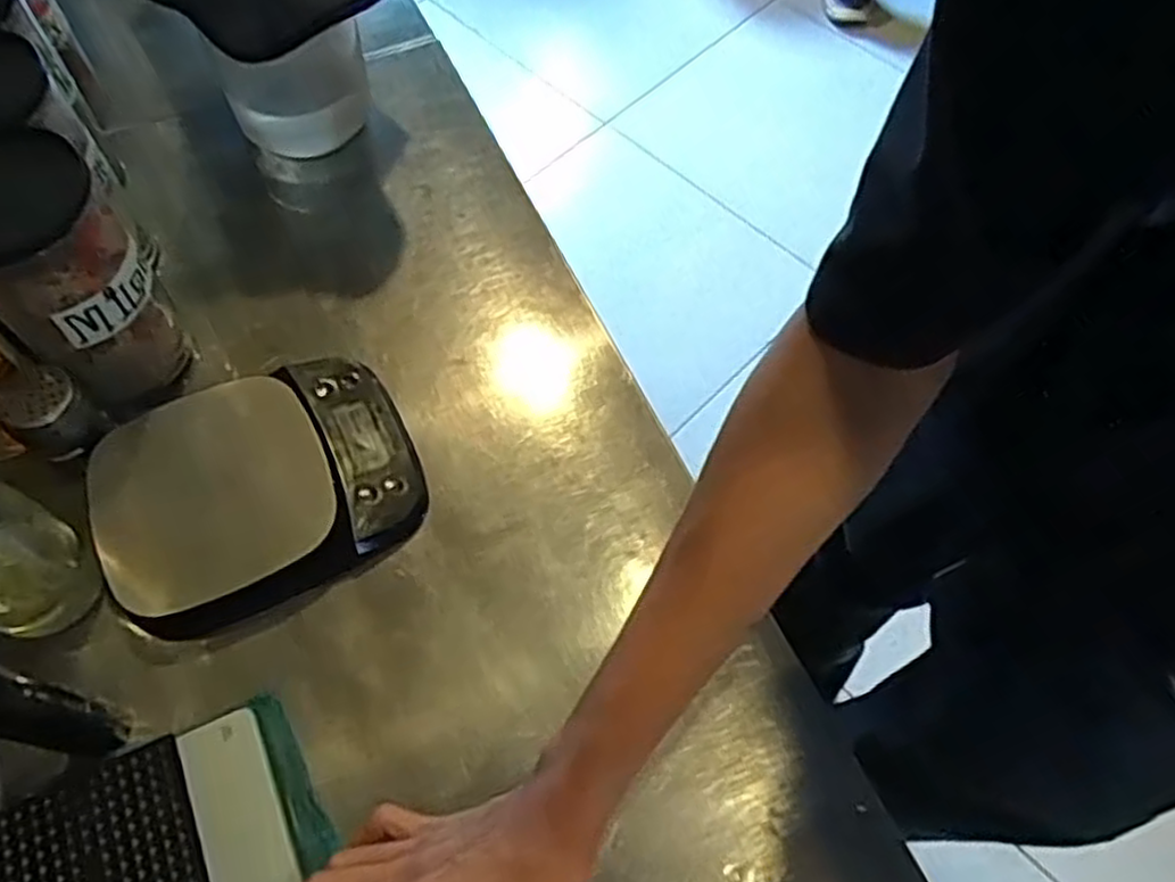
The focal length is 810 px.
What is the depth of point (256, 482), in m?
0.522
